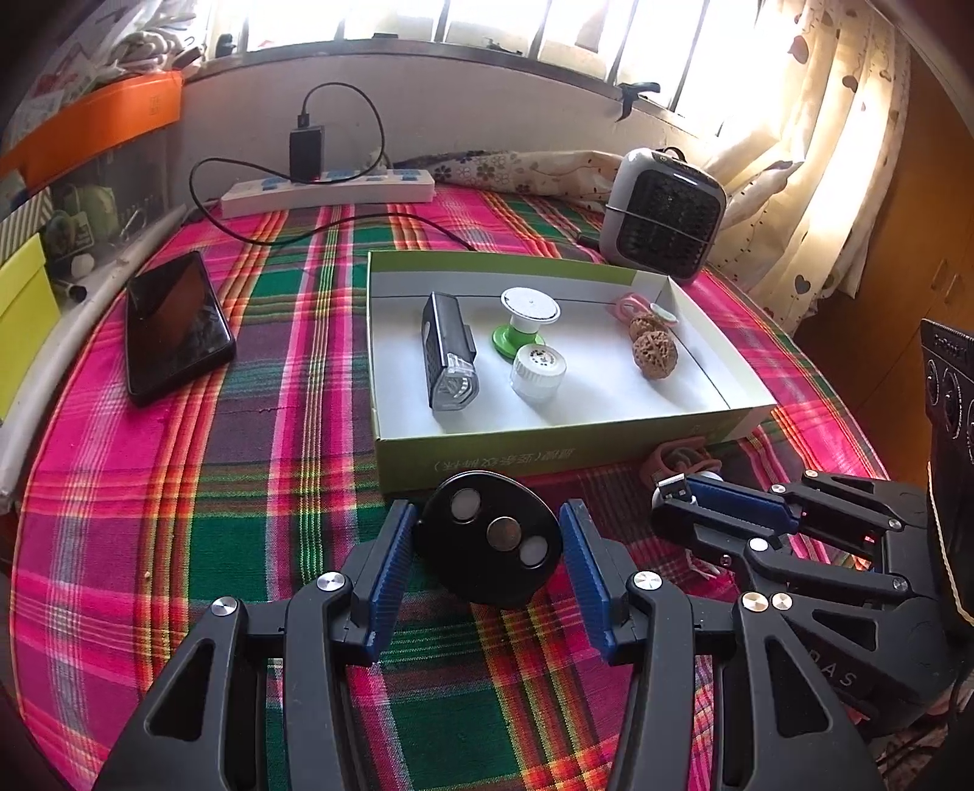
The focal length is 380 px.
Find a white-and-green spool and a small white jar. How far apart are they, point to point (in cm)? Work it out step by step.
White-and-green spool: pixel (524, 320), depth ~ 20.2 cm
Small white jar: pixel (539, 372), depth ~ 18.6 cm
Difference in the image plane ~ 3.1 cm
Depth difference = 20.2 - 18.6 = 1.6 cm
Straight-line distance = sqrt(difference in the image plane**2 + depth difference**2) = sqrt(3.1**2 + 1.6**2) = 3.5 cm
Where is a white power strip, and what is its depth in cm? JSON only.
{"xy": [329, 189], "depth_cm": 33.7}
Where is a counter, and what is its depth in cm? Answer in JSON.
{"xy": [256, 463], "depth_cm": 14.4}
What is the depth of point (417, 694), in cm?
10.0
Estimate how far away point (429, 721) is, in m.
0.094
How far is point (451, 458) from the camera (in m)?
0.142
